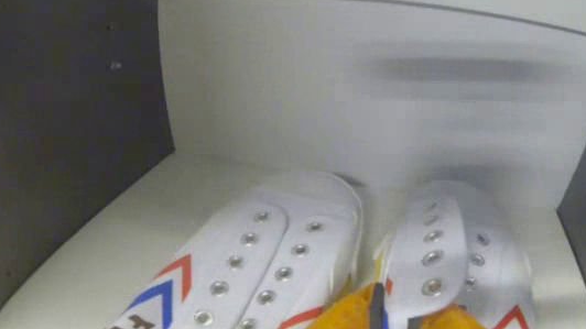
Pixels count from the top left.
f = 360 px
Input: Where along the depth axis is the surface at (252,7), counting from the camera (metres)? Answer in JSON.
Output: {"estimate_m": 0.224}
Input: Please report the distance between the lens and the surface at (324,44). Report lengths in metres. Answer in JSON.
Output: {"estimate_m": 0.219}
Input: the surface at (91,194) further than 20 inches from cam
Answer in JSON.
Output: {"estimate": false}
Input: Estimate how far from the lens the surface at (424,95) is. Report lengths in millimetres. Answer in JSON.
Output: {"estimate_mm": 209}
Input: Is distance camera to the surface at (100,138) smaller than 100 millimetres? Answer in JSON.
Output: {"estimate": false}
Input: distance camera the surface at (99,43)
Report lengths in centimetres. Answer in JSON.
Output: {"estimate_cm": 22.0}
